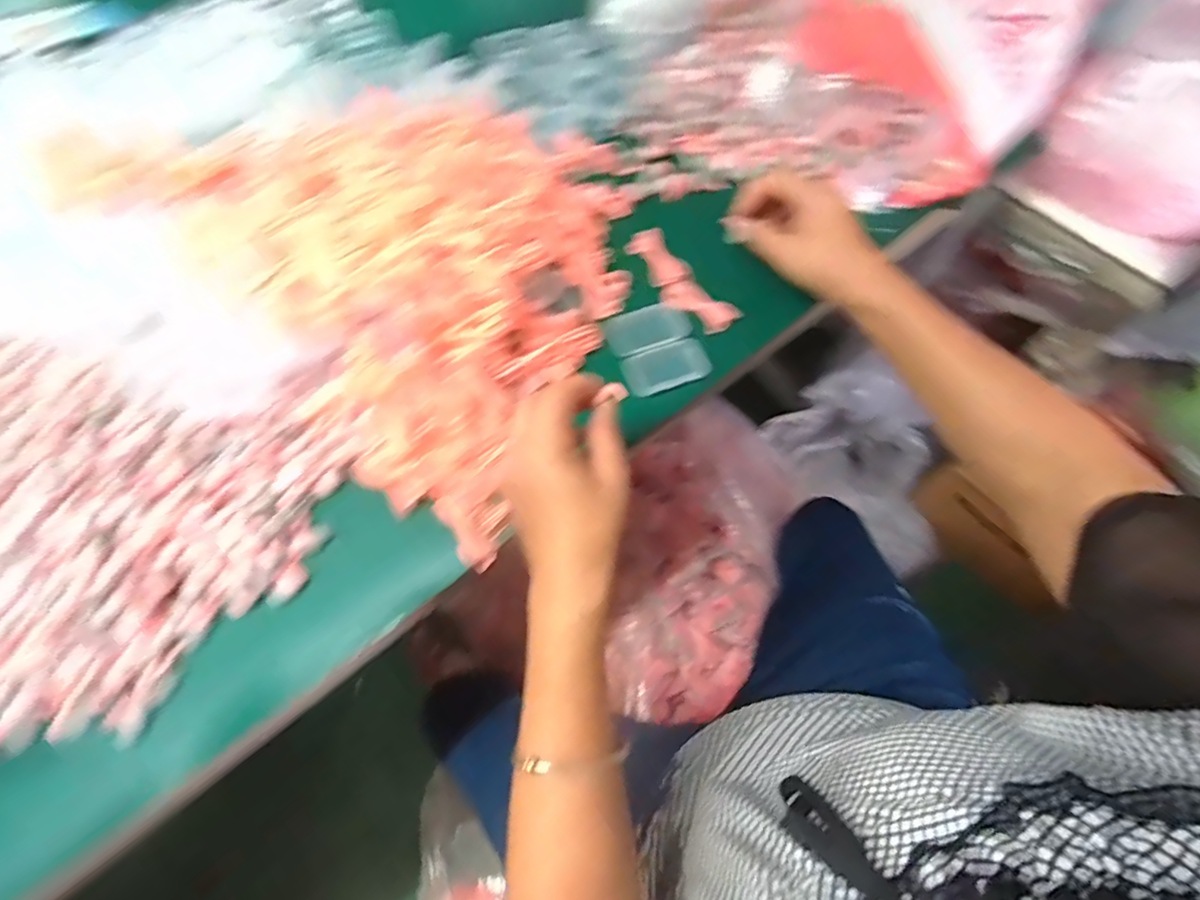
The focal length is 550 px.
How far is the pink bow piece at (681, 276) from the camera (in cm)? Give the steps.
Edges: (632, 236), (725, 331)
Real size ≈ 11.2 cm
Size in pixels = √((725 - 632)² + (331 - 236)²) = 133 px
Depth = focal length · real size / size in pixels = 550 · 11.2 / 133 = 46.3 cm
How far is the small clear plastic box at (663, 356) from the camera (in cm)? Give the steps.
Edges: (638, 309), (675, 388)
Real size ≈ 7.1 cm
Size in pixels = √((675 - 638)² + (388 - 309)²) = 87 px
Depth = focal length · real size / size in pixels = 550 · 7.1 / 87 = 44.9 cm
